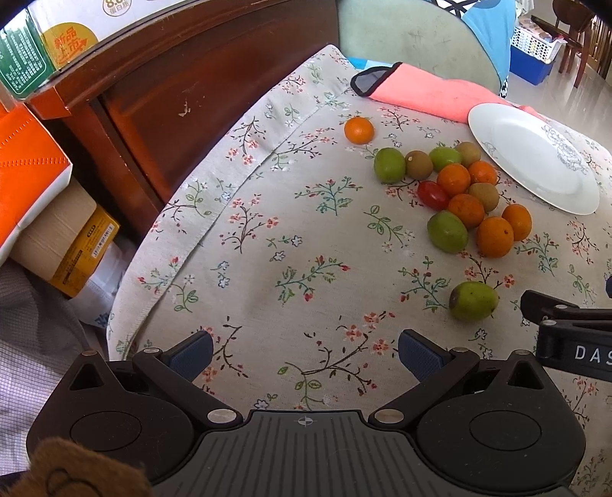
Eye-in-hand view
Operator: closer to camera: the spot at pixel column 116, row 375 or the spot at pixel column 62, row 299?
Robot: The spot at pixel column 116, row 375
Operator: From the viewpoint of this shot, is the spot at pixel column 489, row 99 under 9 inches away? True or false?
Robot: False
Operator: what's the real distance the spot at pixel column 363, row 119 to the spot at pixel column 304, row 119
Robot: 3.4 inches
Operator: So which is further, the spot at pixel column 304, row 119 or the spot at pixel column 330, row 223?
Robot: The spot at pixel column 304, row 119
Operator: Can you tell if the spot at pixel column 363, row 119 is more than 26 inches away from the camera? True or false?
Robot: False
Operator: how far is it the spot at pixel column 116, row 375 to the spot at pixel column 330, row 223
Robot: 7.5 inches
